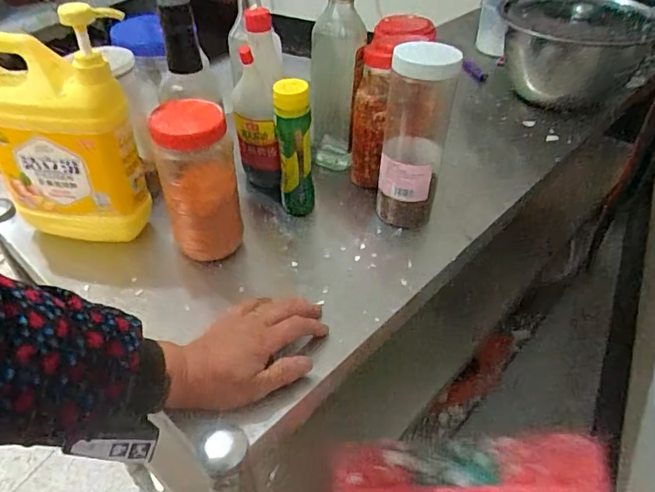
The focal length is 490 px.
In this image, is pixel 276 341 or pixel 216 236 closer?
pixel 276 341

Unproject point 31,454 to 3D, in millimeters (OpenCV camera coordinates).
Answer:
(-682, 479, 1139)

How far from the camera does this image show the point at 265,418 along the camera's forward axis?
0.416 m

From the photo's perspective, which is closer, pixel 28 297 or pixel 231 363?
pixel 28 297

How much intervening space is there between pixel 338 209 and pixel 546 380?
1079mm

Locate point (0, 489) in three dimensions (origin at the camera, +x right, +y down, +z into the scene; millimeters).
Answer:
(-734, 546, 1110)

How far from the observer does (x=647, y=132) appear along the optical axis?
1.443 m

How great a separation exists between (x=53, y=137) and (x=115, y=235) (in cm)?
13.2

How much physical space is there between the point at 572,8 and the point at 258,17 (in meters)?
0.537

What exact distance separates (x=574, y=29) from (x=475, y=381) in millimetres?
742

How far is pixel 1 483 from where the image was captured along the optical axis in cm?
111.5

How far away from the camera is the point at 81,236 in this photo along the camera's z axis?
58.1 cm

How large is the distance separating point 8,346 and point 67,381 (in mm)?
42

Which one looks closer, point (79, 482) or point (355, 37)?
point (355, 37)

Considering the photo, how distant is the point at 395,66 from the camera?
507 millimetres

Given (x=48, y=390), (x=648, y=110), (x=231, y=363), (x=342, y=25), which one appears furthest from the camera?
(x=648, y=110)

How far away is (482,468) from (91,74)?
586 millimetres

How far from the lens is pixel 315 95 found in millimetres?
739

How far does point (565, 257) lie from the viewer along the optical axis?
119.5 cm

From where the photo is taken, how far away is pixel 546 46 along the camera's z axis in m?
0.782

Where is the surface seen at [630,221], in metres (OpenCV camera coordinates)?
(0.990, -0.079, 1.614)

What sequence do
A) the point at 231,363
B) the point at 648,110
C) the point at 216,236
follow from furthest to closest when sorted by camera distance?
the point at 648,110, the point at 216,236, the point at 231,363

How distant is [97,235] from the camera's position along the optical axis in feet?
1.893
